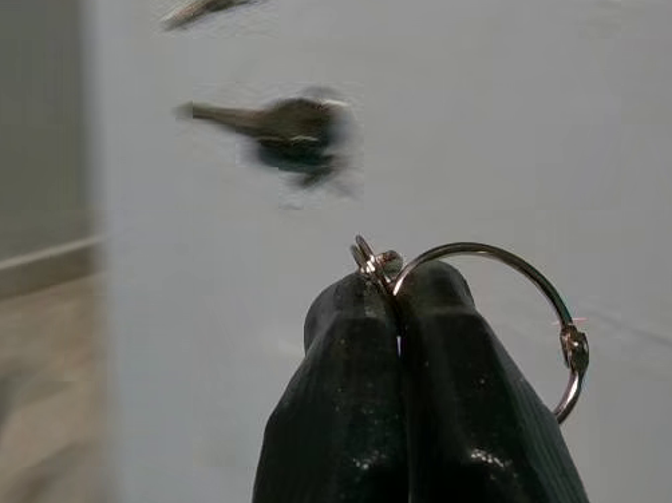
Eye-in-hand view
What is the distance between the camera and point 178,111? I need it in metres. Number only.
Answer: 0.242
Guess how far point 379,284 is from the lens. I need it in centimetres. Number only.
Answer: 9.6
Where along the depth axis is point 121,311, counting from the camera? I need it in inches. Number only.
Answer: 6.7
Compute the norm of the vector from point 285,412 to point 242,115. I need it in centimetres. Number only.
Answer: 18.7
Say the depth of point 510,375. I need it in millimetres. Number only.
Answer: 66
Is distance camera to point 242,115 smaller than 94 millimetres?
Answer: nope
